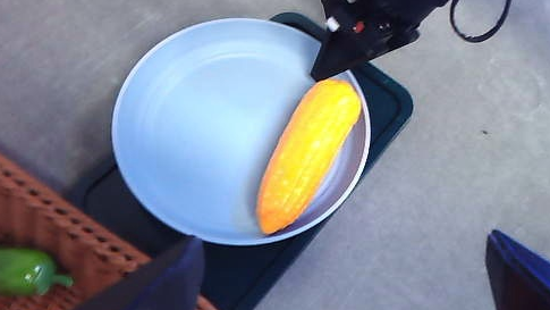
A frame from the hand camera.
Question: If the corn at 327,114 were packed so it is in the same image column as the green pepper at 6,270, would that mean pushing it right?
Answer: no

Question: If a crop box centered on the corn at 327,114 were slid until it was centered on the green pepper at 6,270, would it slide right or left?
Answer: left

